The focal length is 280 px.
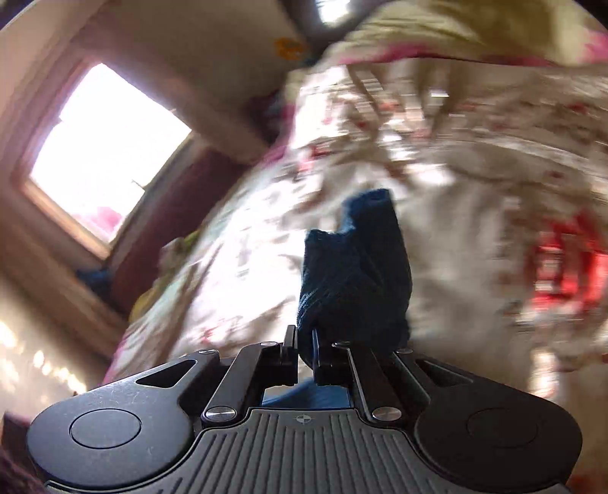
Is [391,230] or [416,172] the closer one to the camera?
[391,230]

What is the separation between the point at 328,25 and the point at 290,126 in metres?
0.686

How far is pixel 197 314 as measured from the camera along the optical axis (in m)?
0.638

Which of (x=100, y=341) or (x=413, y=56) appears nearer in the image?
(x=413, y=56)

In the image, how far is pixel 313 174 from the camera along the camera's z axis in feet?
1.856

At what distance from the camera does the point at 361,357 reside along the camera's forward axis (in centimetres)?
8.6

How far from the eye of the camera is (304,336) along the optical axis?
0.118 metres

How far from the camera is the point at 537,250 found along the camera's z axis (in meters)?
0.174

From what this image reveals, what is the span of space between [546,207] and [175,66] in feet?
7.270

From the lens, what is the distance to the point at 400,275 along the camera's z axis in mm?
127

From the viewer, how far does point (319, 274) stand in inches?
4.88

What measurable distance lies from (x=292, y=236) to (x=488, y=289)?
0.346 meters

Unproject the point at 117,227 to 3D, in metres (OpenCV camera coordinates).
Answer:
(-1.783, -0.325, 2.266)

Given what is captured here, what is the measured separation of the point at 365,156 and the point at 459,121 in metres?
0.195

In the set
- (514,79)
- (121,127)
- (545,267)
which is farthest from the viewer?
(121,127)

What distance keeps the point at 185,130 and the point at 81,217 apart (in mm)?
1325

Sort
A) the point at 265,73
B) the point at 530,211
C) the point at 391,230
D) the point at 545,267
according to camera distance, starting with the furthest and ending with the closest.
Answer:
1. the point at 265,73
2. the point at 530,211
3. the point at 545,267
4. the point at 391,230

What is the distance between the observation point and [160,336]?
74.4 cm

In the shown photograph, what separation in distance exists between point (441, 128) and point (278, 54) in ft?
5.085

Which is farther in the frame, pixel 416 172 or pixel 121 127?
pixel 121 127

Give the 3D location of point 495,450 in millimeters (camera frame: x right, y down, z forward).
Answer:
(38, 37, 37)

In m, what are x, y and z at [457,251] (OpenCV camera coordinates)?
(0.143, -0.009, 0.238)

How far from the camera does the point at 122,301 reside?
213.1 cm
